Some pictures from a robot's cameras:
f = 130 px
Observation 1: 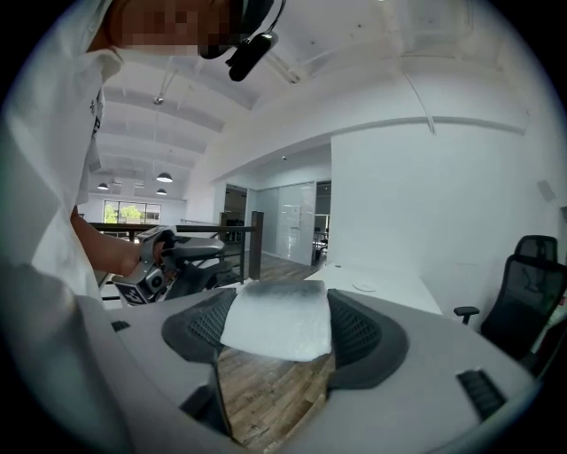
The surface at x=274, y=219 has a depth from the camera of 504 cm.
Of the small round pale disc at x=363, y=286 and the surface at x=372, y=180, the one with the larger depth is the surface at x=372, y=180.
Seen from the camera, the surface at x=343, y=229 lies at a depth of 126 cm.
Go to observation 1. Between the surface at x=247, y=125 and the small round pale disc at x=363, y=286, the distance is 339 cm.
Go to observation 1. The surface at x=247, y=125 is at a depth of 250 cm.
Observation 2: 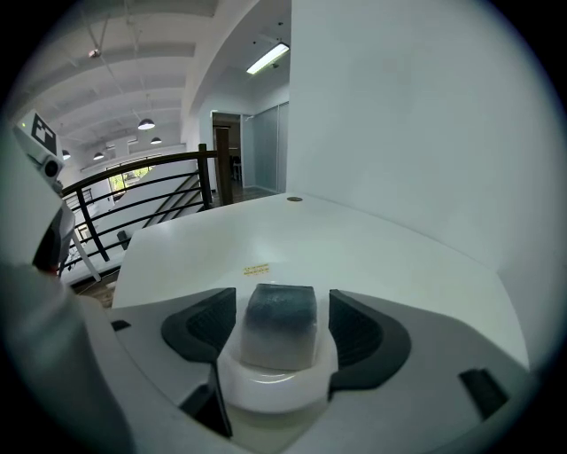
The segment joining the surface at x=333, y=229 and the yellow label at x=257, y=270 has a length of 19 cm.
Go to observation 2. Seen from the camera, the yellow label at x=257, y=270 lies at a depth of 17 cm.
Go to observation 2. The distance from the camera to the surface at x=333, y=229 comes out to 28 cm.
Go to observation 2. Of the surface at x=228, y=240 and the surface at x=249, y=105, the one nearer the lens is the surface at x=228, y=240.
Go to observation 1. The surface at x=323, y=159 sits 348 cm from the camera.
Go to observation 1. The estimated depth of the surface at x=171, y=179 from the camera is 387 cm.
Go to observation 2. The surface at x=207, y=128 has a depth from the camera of 318 cm.
